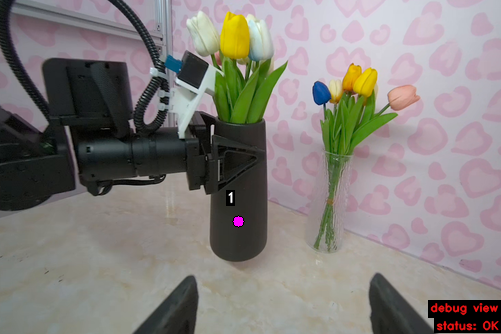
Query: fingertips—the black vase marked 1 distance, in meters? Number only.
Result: 0.259
